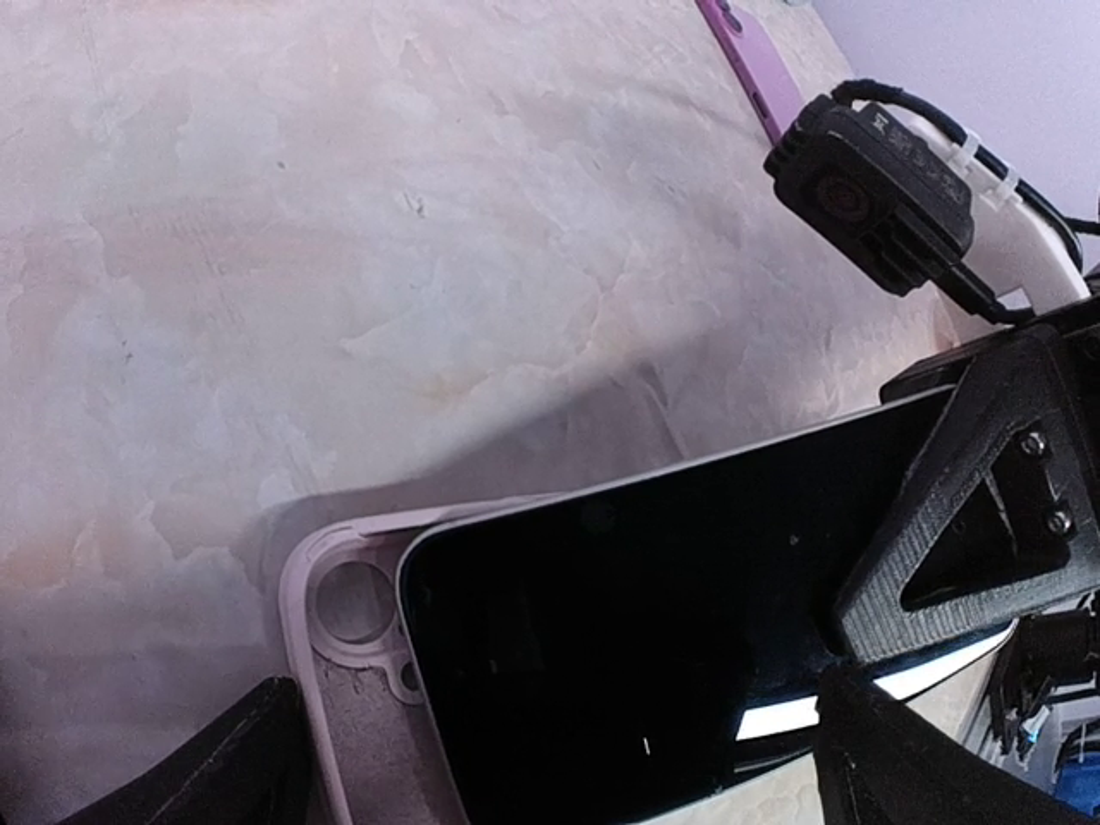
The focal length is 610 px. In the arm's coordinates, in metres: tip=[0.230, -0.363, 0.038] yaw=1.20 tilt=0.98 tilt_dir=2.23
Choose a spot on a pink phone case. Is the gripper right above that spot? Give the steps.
Pink phone case: pixel (765, 78)
Where the gripper would land: (522, 707)
Error right in the image: about 0.173 m
Error up in the image: about 0.299 m
Image right, in the arm's axes = (cos(yaw), sin(yaw)) = (cos(1.20), sin(1.20)) = (0.362, 0.932)
Image up, in the arm's axes = (-sin(yaw), cos(yaw)) = (-0.932, 0.362)
Move = error right * image right + error up * image up = 0.173 * (0.362, 0.932) + 0.299 * (-0.932, 0.362) = (-0.216, 0.269) m
Goal = tip + move = (0.230, -0.363) + (-0.216, 0.269) = (0.014, -0.094) m
Distance to move = sqrt((-0.216)^2 + 0.269^2) = 0.345 m
Lined up (within 0.02 m)? 0.345 >= 0.02, so no
